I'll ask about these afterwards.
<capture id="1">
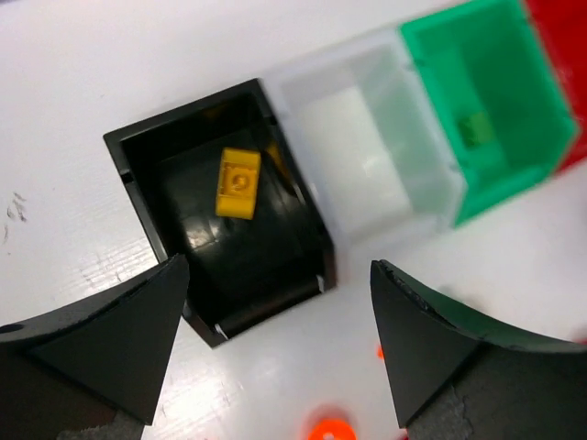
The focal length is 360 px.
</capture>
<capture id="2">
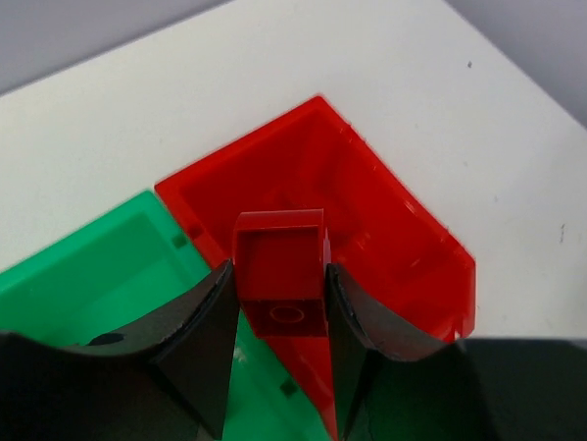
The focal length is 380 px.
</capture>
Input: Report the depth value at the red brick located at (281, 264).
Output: About 0.134 m.
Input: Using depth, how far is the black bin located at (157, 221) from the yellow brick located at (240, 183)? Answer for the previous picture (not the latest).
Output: About 0.086 m.
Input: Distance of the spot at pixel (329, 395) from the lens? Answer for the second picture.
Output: About 0.177 m.
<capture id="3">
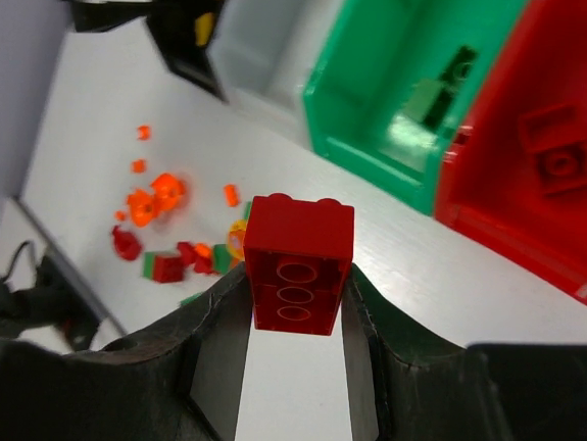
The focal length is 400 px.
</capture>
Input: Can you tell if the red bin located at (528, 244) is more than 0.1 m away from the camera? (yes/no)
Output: Yes.
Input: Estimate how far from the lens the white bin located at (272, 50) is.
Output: About 0.409 m.
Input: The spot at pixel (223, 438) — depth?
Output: About 0.098 m.
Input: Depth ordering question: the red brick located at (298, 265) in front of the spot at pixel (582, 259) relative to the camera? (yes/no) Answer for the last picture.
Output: Yes.
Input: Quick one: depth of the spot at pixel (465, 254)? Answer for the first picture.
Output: About 0.372 m.
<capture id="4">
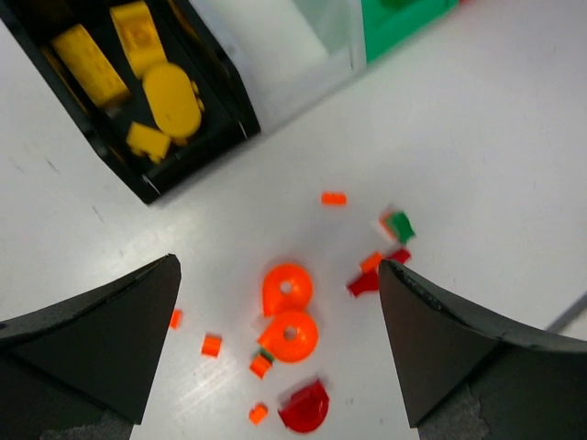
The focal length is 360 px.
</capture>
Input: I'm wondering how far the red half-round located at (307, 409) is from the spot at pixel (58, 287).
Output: About 0.252 m.
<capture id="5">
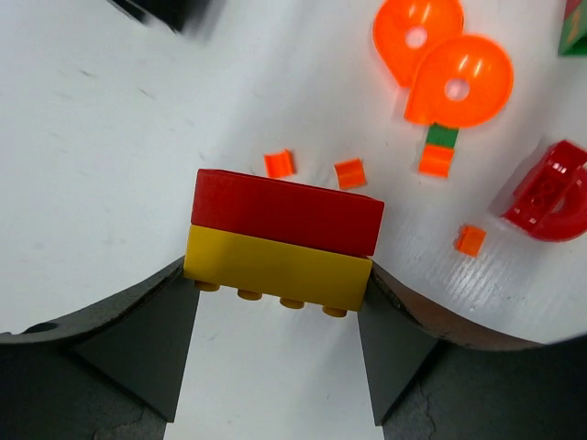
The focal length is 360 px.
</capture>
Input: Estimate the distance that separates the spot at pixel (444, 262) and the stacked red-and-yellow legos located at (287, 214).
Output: About 0.132 m.
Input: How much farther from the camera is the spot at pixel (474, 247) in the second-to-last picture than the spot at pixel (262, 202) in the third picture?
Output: 0.264 m.
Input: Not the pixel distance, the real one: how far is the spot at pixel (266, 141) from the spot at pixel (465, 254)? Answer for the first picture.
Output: About 0.237 m.
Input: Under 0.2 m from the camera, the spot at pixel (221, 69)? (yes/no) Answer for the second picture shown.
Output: No.
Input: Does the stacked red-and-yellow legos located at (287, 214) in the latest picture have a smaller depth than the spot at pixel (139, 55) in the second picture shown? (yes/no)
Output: Yes.
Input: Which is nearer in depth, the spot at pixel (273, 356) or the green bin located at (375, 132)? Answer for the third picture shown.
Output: The green bin located at (375, 132).
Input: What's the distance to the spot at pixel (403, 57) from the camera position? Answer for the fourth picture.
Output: About 0.381 m.
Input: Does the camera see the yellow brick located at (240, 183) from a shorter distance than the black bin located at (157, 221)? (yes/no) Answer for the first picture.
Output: No.
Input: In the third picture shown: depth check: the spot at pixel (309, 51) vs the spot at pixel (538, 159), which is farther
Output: The spot at pixel (309, 51).
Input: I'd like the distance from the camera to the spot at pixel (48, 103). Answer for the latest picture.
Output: About 0.286 m.
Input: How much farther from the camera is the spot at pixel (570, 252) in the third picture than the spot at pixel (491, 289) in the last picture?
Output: 0.031 m.
